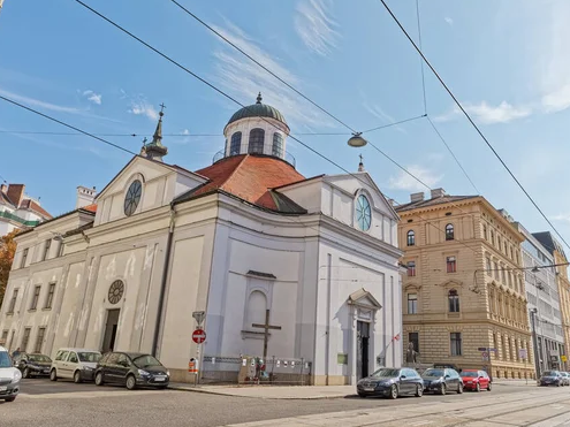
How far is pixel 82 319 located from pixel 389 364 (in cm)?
1953

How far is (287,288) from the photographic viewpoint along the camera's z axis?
24.1m

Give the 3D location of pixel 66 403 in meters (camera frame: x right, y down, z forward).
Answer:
(-5.89, 5.12, 12.07)

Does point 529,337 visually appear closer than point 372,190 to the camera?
No

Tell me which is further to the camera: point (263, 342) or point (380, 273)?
point (380, 273)

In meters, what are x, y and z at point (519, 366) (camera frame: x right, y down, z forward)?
(25.30, 16.47, 46.36)

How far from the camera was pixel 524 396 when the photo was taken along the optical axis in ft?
71.6

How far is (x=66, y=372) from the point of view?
20.7 meters

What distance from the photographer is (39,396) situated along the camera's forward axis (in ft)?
44.6

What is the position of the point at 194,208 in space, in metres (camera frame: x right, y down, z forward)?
(-4.78, -0.25, 23.42)

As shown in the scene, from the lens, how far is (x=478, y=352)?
3934 cm

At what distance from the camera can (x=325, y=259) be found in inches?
966

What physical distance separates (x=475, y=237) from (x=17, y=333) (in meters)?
40.9

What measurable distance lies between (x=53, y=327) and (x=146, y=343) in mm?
12259

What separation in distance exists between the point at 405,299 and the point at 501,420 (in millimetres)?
34927

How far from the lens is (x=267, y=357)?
22364 millimetres

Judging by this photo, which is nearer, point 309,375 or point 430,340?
point 309,375

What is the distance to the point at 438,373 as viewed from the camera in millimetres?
23134

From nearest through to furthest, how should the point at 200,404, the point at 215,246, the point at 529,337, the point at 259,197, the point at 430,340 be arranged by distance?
the point at 200,404 → the point at 215,246 → the point at 259,197 → the point at 430,340 → the point at 529,337

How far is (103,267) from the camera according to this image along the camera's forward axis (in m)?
28.1

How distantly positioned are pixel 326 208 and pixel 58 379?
1622 cm

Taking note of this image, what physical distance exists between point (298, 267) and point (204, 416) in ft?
46.7

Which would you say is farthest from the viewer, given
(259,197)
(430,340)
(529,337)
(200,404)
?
(529,337)
